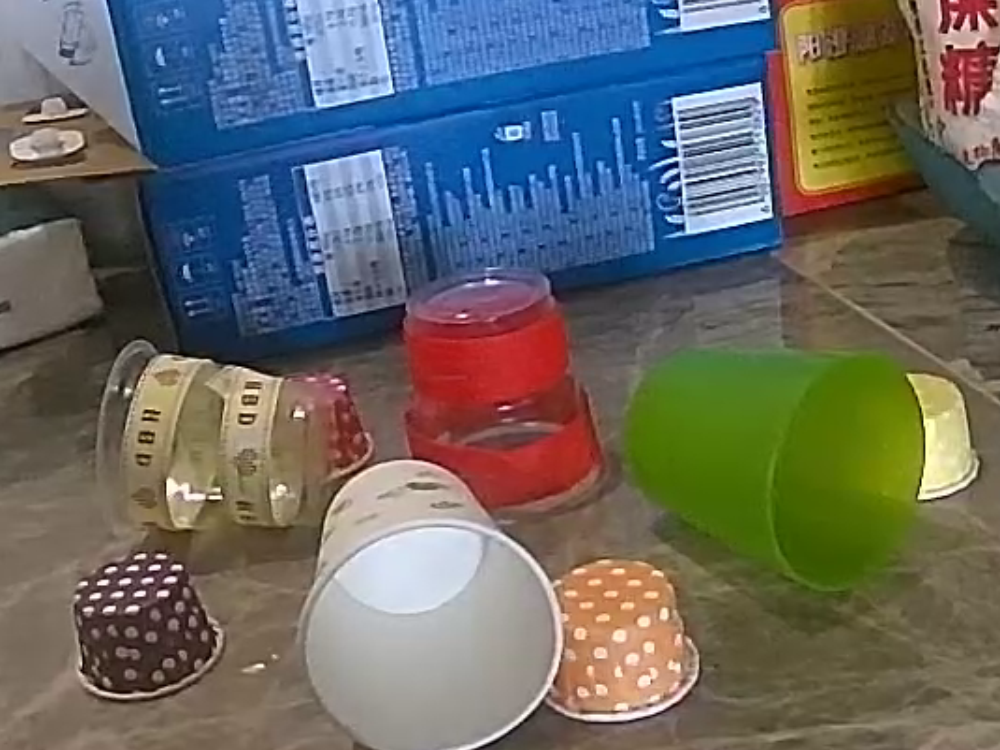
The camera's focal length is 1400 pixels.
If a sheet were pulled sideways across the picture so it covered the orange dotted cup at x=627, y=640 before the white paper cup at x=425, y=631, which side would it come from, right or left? right
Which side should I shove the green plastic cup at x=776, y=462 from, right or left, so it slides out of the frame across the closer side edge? left
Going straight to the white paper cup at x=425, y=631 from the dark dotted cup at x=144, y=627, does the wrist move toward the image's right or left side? right
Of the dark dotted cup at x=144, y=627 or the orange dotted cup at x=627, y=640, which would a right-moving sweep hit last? the orange dotted cup
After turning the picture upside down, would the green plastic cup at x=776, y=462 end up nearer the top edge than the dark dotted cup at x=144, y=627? no
